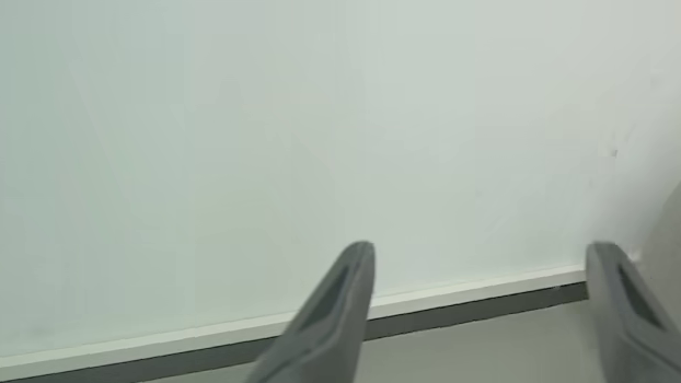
<question>Tell me whether the point at (x=324, y=35) is closer to the camera than the point at (x=189, y=232).</question>
<answer>yes</answer>
<question>Which is closer to the camera if you compare the point at (x=16, y=44) and the point at (x=607, y=204)? Use a full sentence.</question>
<answer>Between the point at (x=16, y=44) and the point at (x=607, y=204), the one closer to the camera is the point at (x=16, y=44).</answer>
<question>Along the camera's depth axis, how much farther is the point at (x=394, y=257) than the point at (x=293, y=9)? Use centimeters. Use a full sentence.</question>
<answer>The depth gap between the point at (x=293, y=9) and the farther point at (x=394, y=257) is 15.0 cm.</answer>
<question>How far into the scene is the point at (x=519, y=107), counting from the camera? Use centimeters. Use a full sentence.</question>
<answer>The distance between the camera and the point at (x=519, y=107) comes out to 58.3 cm.</answer>
